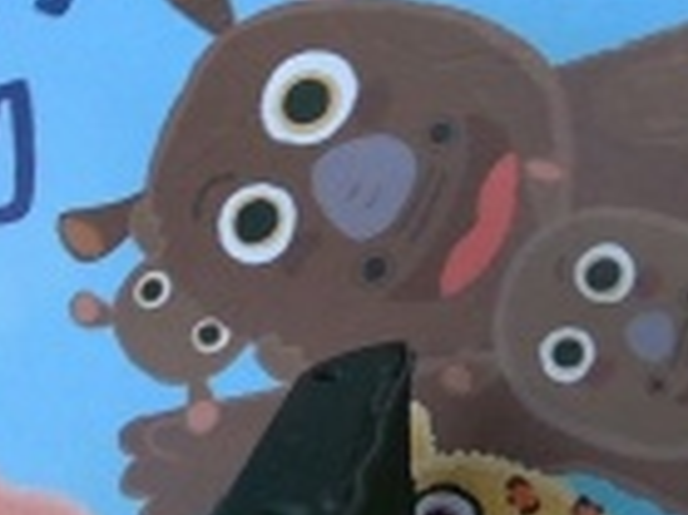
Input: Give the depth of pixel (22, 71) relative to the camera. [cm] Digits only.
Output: 14.8
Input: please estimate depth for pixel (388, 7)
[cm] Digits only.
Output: 13.0
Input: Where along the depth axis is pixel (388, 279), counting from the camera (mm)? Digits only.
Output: 115
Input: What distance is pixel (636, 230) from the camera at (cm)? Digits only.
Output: 10.6
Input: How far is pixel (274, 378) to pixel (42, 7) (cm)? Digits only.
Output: 6.6
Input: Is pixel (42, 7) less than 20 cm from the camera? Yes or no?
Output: Yes
